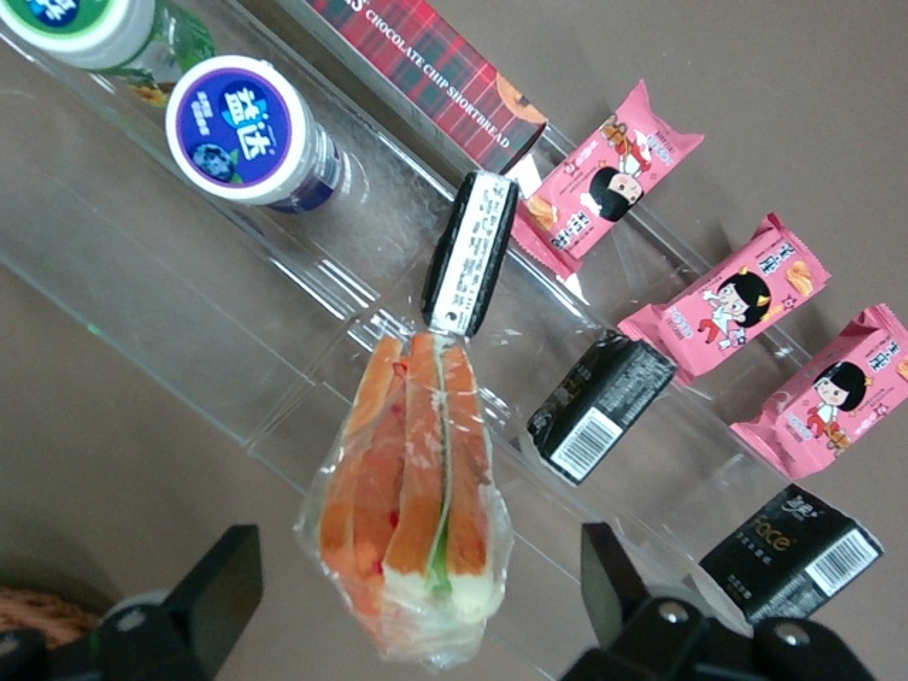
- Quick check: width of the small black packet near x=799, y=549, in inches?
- Roughly 2.7 inches.
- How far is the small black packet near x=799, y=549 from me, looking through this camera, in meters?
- 0.272 meters from the camera.
